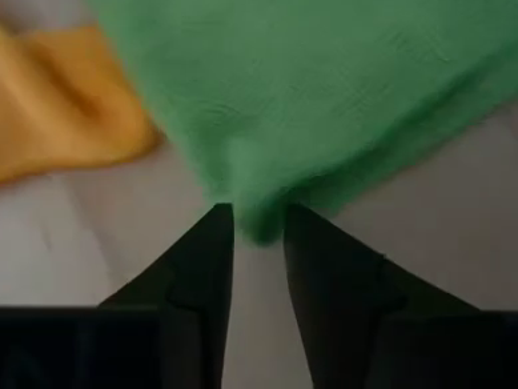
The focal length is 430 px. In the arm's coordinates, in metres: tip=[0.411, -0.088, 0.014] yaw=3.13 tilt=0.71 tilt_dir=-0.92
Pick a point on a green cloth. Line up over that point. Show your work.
Green cloth: at (325, 33)
Spot straight below the gripper: (272, 228)
Gap right in the image: about 0.017 m
Gap up in the image: about 0.050 m
Image right, in the arm's axes = (cos(yaw), sin(yaw)) = (cos(3.13), sin(3.13)) = (-1.000, 0.012)
Image up, in the arm's axes = (-sin(yaw), cos(yaw)) = (-0.012, -1.000)
Move = gap right * image right + gap up * image up = 0.017 * (-1.000, 0.012) + 0.050 * (-0.012, -1.000) = (-0.018, -0.050) m
Goal = tip + move = (0.411, -0.088) + (-0.018, -0.050) = (0.393, -0.138) m
Distance to move = sqrt((-0.018)^2 + (-0.050)^2) = 0.053 m
Lined up to begin with (within 0.02 m)? 0.053 >= 0.02, so no
